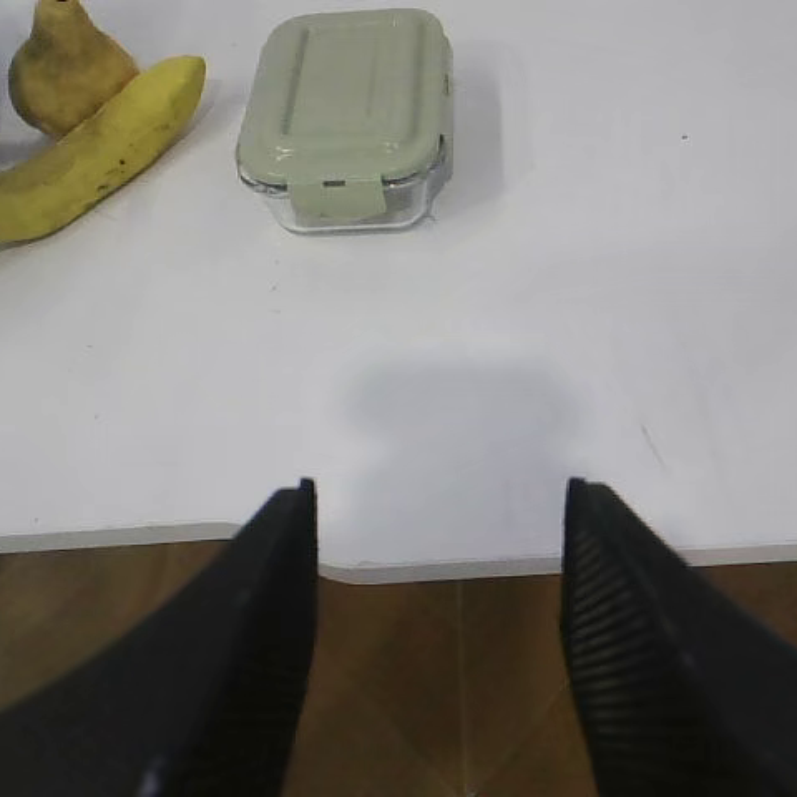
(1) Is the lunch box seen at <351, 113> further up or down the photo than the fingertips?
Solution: In the photo, the lunch box seen at <351, 113> appears further up.
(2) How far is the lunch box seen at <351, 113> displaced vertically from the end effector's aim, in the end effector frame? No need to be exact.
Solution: I'd say 0.02 meters up.
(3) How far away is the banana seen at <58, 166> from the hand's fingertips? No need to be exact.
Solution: Close to 0.40 meters.
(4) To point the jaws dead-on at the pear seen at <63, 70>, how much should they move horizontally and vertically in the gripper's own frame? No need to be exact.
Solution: 0.20 meters left and 0.03 meters up, then it's aligned.
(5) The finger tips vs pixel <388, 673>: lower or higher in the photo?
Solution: The finger tips are higher in the photo.
